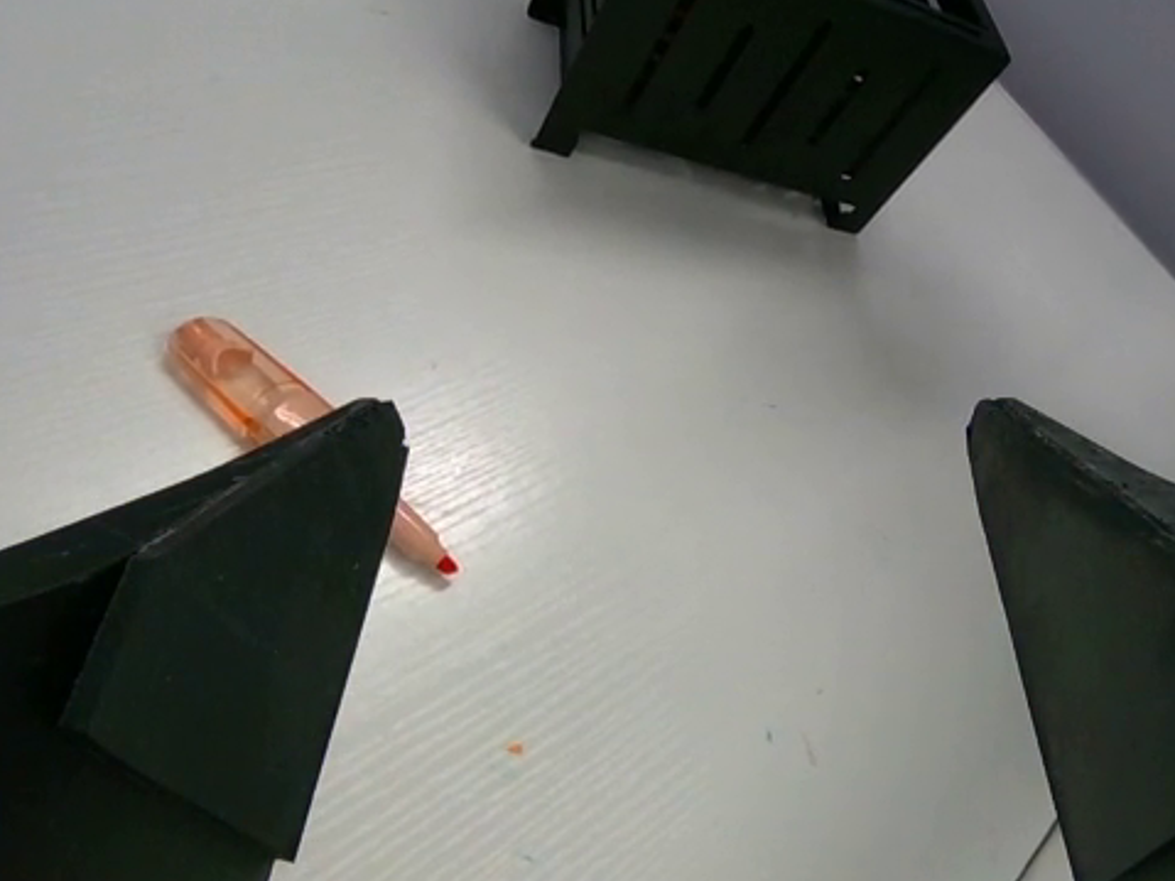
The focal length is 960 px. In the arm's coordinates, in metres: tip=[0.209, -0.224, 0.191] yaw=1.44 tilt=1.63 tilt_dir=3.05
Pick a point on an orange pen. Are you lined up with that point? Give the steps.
Orange pen: at (241, 384)
Going straight down, the gripper lands at: (403, 769)
Error right in the picture ~ -0.077 m
Error up in the picture ~ 0.101 m
Picture right, in the arm's axes = (cos(yaw), sin(yaw)) = (cos(1.44), sin(1.44)) = (0.130, 0.991)
Picture up, in the arm's axes = (-sin(yaw), cos(yaw)) = (-0.991, 0.130)
Move = error right * picture right + error up * picture up = -0.077 * (0.130, 0.991) + 0.101 * (-0.991, 0.130) = (-0.110, -0.063) m
Goal = tip + move = (0.209, -0.224) + (-0.110, -0.063) = (0.099, -0.287) m
Distance to move = sqrt((-0.110)**2 + (-0.063)**2) = 0.127 m
Lined up (within 0.02 m)? 0.127 >= 0.02, so no
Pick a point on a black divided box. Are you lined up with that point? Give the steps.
Black divided box: at (803, 65)
Going straight down, the gripper lands at: (403, 769)
Error right in the picture ~ 0.093 m
Error up in the picture ~ 0.286 m
Picture right, in the arm's axes = (cos(yaw), sin(yaw)) = (cos(1.44), sin(1.44)) = (0.130, 0.991)
Picture up, in the arm's axes = (-sin(yaw), cos(yaw)) = (-0.991, 0.130)
Move = error right * picture right + error up * picture up = 0.093 * (0.130, 0.991) + 0.286 * (-0.991, 0.130) = (-0.271, 0.129) m
Goal = tip + move = (0.209, -0.224) + (-0.271, 0.129) = (-0.062, -0.095) m
Distance to move = sqrt((-0.271)**2 + 0.129**2) = 0.300 m
Lined up (within 0.02 m)? 0.300 >= 0.02, so no
